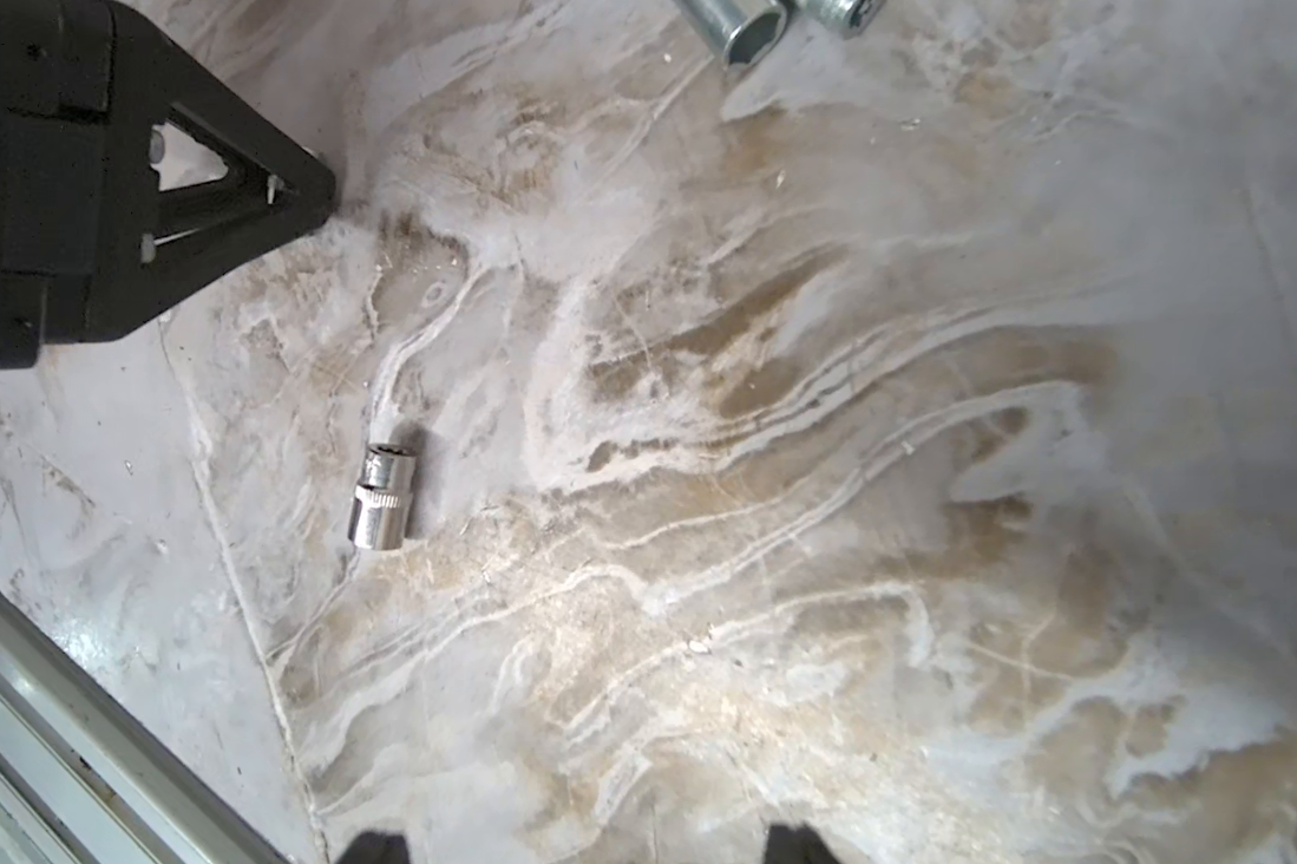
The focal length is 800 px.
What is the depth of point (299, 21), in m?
0.24
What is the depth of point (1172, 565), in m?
0.15
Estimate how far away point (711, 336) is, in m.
0.19
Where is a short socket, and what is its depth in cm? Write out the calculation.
Pixel: (388, 469)
Endpoints: (373, 549), (391, 445)
Apparent size = √((391 - 373)² + (549 - 445)²) = 106 px
True size ≈ 2.7 cm
Depth = focal length × true size / apparent size = 800 × 2.7 / 106 = 20.4 cm
